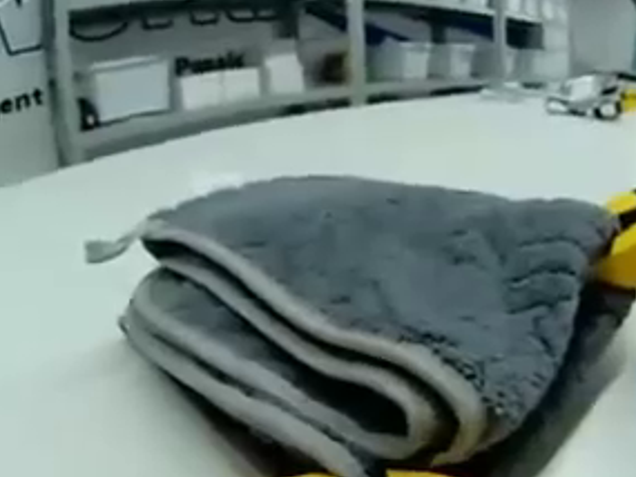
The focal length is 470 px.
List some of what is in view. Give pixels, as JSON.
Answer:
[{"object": "grey towel", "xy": [355, 297]}]

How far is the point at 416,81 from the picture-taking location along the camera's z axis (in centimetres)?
293.2

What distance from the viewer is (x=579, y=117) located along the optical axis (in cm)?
94.0

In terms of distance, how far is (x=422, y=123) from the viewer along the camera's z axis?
33.96 inches

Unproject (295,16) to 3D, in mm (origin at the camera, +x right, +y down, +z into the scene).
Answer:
(-160, -1416, 2803)

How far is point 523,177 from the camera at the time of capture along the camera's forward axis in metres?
0.49

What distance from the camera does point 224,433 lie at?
176 millimetres

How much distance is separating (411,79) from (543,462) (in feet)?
10.07

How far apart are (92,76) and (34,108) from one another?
50.5 cm

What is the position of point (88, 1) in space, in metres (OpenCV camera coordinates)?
(-0.979, -1.001, 1.652)

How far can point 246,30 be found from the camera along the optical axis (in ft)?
8.67

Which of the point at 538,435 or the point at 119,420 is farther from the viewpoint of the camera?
the point at 119,420

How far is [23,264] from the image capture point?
370mm

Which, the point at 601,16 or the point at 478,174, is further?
the point at 601,16

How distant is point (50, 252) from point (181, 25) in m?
2.40

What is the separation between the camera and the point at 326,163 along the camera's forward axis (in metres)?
0.60

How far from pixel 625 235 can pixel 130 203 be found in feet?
1.58

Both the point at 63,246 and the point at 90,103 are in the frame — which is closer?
the point at 63,246
